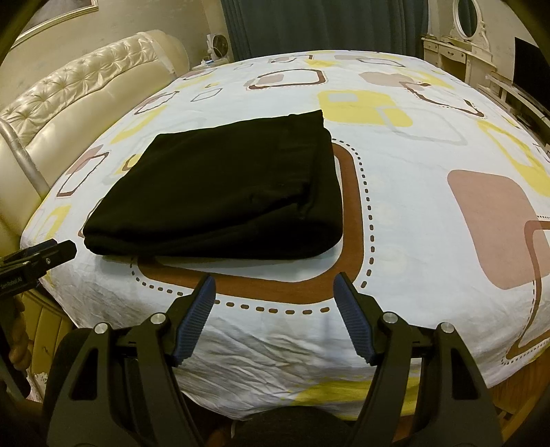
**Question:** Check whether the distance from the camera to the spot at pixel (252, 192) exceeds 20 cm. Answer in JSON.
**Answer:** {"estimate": false}

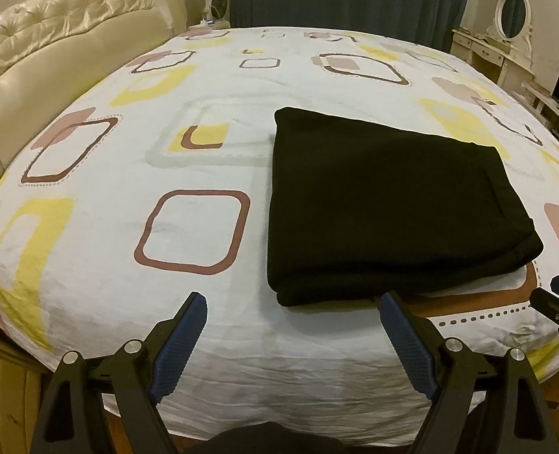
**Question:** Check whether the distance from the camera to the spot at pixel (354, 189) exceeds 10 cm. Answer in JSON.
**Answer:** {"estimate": true}

